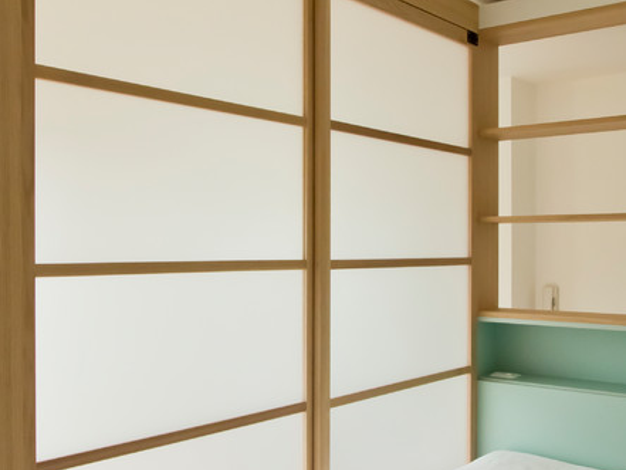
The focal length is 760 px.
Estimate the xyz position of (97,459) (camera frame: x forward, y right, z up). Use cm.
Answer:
(195, -51, -54)

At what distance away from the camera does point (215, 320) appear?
7.28 ft

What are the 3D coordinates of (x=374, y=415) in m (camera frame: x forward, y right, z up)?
(2.74, 0.23, -0.64)

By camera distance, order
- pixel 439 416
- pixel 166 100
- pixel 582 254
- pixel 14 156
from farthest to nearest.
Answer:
pixel 582 254
pixel 439 416
pixel 166 100
pixel 14 156

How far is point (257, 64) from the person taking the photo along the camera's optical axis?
233 centimetres

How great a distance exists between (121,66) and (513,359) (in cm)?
221

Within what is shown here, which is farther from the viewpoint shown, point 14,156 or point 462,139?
point 462,139

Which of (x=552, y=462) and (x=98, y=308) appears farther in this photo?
(x=552, y=462)

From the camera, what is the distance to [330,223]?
255 cm

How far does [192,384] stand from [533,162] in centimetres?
321

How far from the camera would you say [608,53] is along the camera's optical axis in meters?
3.80

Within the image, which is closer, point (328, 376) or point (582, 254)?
point (328, 376)

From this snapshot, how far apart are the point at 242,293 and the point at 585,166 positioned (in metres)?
2.95

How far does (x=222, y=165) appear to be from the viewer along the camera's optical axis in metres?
2.23

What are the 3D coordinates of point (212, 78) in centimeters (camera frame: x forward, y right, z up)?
(220, -28, 45)

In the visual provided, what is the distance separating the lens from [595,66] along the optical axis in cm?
412

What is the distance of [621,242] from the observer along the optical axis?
4.34 meters

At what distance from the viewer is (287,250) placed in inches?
95.6

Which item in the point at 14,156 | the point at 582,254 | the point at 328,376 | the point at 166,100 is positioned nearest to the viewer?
the point at 14,156

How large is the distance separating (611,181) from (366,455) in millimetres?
2550

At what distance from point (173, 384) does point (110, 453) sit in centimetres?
24

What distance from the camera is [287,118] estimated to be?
2408 millimetres

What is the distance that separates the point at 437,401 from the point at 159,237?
4.85 ft
